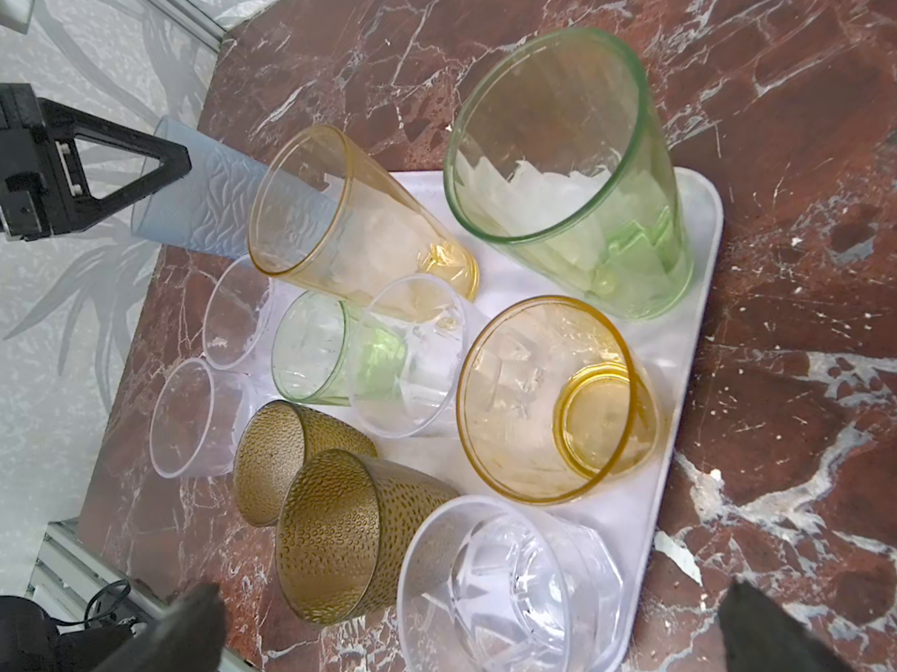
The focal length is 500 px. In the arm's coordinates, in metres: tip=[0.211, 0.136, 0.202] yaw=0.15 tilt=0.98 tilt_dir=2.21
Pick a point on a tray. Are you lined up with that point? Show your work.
Tray: at (616, 507)
Where the gripper would land, going straight down: (698, 558)
Offset right in the image ~ -0.036 m
Offset up in the image ~ 0.022 m
Image right, in the arm's axes = (cos(yaw), sin(yaw)) = (cos(0.15), sin(0.15)) = (0.989, 0.149)
Image up, in the arm's axes = (-sin(yaw), cos(yaw)) = (-0.149, 0.989)
Move = offset right * image right + offset up * image up = -0.036 * (0.989, 0.149) + 0.022 * (-0.149, 0.989) = (-0.039, 0.016) m
Goal = tip + move = (0.211, 0.136) + (-0.039, 0.016) = (0.172, 0.152) m
Length of the move = sqrt((-0.039)**2 + 0.016**2) = 0.042 m
Lined up (within 0.02 m)? 0.042 >= 0.02, so no
